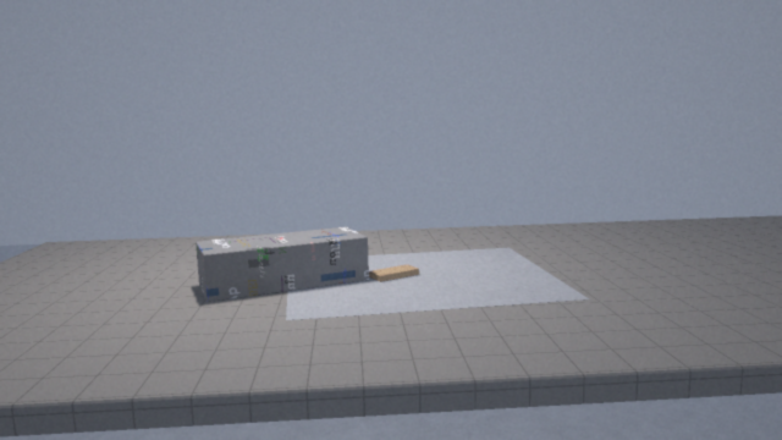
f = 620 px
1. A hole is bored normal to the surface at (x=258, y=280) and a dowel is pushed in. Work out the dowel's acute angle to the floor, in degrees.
0
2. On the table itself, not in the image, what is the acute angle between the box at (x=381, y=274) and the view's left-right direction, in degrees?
32
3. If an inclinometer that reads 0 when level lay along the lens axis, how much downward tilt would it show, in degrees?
10
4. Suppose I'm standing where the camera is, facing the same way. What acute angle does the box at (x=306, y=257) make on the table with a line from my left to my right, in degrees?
23
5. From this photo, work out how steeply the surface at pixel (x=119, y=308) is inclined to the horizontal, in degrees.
0
